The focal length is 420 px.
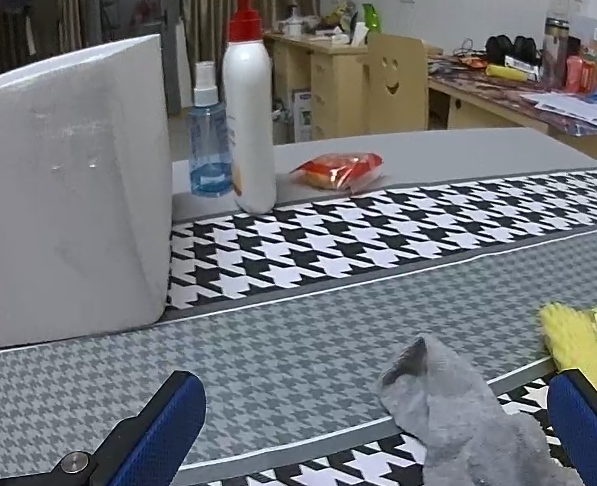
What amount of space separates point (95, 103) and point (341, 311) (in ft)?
0.599

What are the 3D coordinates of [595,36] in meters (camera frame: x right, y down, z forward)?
(0.879, -0.659, 0.918)

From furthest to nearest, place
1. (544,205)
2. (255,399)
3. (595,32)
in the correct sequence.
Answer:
1. (595,32)
2. (544,205)
3. (255,399)

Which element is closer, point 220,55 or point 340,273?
point 340,273

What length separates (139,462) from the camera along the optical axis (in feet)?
0.249

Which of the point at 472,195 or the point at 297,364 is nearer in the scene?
the point at 297,364

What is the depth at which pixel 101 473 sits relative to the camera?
2.69 inches

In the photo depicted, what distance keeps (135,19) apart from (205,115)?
3.688 meters

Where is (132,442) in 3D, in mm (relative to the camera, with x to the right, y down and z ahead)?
(-39, 43, 80)

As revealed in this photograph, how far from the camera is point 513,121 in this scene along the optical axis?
2.379ft

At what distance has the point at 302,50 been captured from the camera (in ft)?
7.967

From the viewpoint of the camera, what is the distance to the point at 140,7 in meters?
3.142

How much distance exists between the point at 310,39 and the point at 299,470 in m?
2.347

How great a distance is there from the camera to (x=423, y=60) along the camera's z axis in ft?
3.156

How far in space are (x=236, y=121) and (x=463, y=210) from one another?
0.212 meters

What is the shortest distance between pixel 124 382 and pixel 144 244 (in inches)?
3.08

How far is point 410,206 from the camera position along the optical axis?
363mm

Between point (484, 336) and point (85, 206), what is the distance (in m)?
0.234

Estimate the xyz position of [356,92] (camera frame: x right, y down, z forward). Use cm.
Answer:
(24.5, -67.7, 177.6)

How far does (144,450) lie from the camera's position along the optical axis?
0.080 meters

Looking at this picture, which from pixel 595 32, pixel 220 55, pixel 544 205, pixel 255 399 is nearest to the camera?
pixel 255 399

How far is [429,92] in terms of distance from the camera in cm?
105.2
